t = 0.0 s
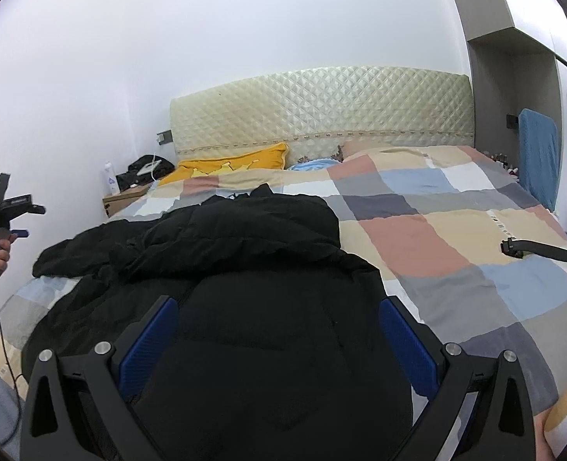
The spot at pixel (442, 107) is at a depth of 36 inches.
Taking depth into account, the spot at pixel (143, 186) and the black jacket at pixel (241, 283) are 49 inches apart.
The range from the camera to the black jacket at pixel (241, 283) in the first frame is 14 inches.
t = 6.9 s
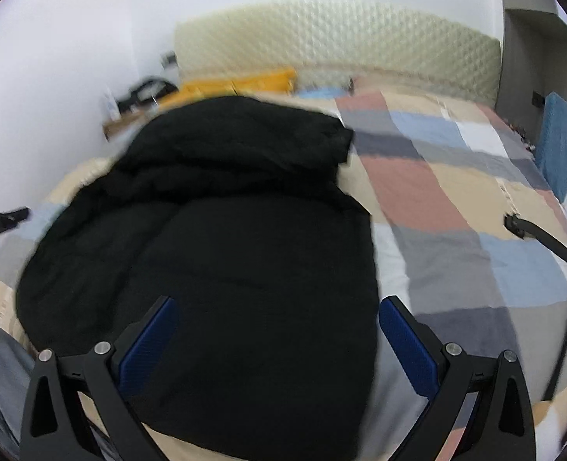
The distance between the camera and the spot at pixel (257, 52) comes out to 37 inches.
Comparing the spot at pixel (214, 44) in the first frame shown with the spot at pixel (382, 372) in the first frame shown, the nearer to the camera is the spot at pixel (382, 372) in the first frame shown.
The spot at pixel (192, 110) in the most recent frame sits 14 inches from the camera.
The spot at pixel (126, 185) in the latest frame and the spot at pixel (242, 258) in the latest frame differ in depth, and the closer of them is the spot at pixel (242, 258) in the latest frame.
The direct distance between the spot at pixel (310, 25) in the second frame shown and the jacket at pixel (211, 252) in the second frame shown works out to 45 inches.
